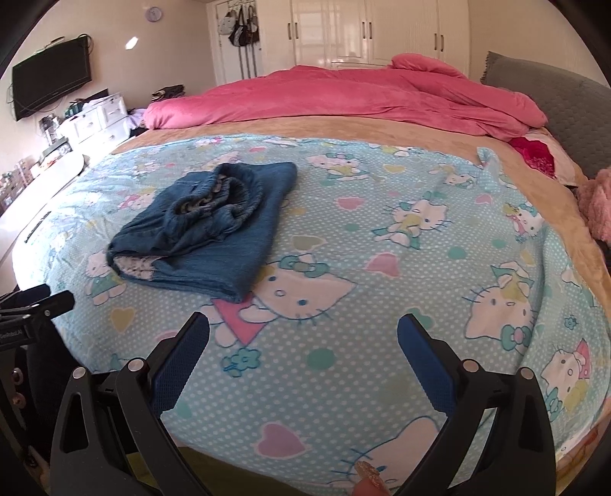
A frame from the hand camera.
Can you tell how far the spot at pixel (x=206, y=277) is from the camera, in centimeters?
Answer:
The spot at pixel (x=206, y=277) sits about 18.2 cm away.
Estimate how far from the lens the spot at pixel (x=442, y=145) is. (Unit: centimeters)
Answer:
48.9 cm, roughly.
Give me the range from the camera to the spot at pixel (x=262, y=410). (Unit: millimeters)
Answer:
Depth: 126 mm.
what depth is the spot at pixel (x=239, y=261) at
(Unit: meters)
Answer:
I'd estimate 0.196 m.
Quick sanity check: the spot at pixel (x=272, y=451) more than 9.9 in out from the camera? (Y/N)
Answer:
N
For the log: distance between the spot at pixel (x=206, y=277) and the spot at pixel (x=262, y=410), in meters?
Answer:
Just about 0.113 m.
